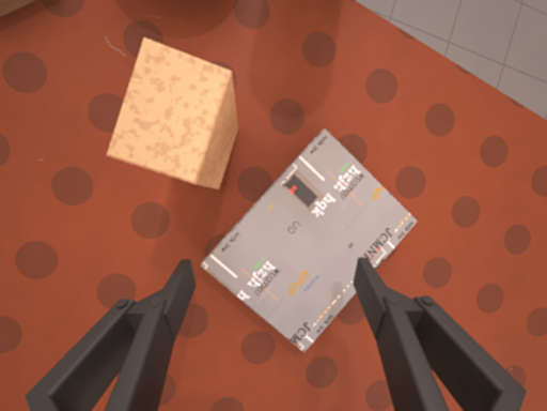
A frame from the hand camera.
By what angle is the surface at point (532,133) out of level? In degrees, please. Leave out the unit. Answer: 0
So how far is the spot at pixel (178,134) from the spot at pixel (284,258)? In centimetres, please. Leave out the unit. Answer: 10.3
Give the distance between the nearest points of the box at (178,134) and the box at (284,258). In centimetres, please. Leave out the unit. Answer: 2.6
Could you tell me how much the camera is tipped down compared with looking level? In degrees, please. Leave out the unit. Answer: 83
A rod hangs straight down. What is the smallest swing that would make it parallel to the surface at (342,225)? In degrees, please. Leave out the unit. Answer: 90
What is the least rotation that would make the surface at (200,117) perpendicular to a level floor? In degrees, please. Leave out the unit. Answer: 90
